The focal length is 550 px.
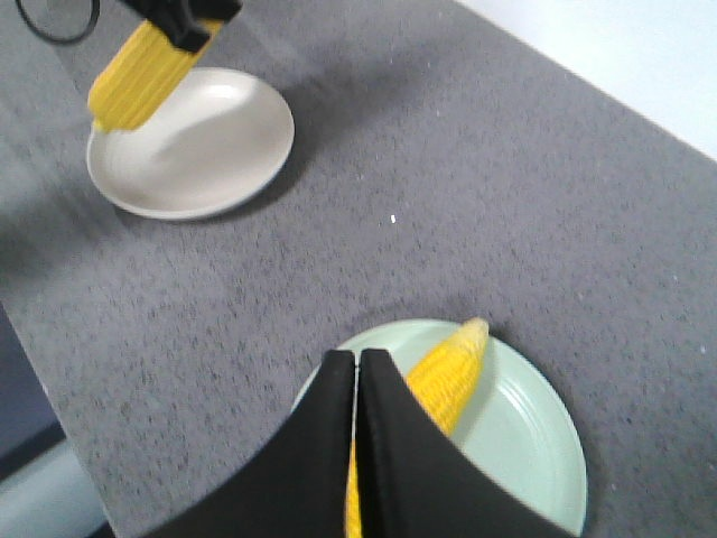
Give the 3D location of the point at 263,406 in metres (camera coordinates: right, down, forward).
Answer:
(-0.072, 0.115, 0.413)

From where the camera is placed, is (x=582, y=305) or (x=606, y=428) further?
(x=582, y=305)

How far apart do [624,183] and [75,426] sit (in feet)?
1.663

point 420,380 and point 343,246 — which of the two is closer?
point 420,380

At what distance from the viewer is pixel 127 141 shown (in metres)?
0.553

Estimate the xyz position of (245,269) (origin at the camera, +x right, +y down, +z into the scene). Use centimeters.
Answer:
(-9.9, 1.5, 48.0)

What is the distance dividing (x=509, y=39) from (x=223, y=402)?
0.506 metres

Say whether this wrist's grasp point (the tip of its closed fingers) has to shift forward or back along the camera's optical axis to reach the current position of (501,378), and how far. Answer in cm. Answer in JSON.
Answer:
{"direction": "forward", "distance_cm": 28.4}

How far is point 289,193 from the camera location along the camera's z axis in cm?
52.5

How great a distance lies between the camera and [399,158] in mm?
547

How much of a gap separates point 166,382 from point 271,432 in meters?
0.092

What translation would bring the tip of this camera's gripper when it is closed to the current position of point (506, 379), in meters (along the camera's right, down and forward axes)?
(0.106, 0.062, 0.282)

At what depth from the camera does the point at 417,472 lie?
0.238 ft

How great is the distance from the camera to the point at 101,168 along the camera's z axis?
1.717 feet

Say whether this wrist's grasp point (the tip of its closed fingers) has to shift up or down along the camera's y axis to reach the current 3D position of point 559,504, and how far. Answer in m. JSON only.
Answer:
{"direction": "down", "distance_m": 0.130}

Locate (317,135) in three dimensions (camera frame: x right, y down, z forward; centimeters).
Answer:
(-4.4, -12.0, 56.7)

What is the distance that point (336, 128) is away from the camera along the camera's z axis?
1.875 ft

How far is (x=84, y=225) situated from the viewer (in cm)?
51.0

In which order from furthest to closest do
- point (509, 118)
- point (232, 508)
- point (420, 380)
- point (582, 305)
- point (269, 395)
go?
point (509, 118) → point (582, 305) → point (269, 395) → point (420, 380) → point (232, 508)

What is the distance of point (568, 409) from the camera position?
1.331ft

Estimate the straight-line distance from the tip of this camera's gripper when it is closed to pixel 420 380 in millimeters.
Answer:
261

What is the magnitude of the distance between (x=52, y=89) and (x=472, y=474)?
0.680 m

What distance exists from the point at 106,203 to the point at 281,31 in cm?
29.4

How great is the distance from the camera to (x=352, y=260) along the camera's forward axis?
0.482 m

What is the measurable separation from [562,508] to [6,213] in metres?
0.527

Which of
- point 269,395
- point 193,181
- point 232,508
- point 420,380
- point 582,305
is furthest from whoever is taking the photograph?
point 193,181

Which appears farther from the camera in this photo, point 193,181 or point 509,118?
point 509,118
